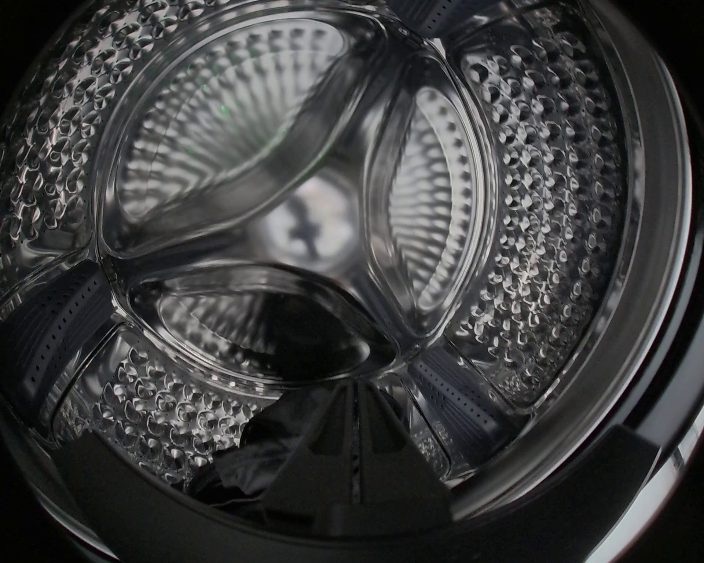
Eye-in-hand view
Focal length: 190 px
point (512, 173) distance from viewpoint: 180 millimetres
range offset point (412, 336) behind point (249, 187): 145 millimetres
range to point (304, 118): 119 millimetres
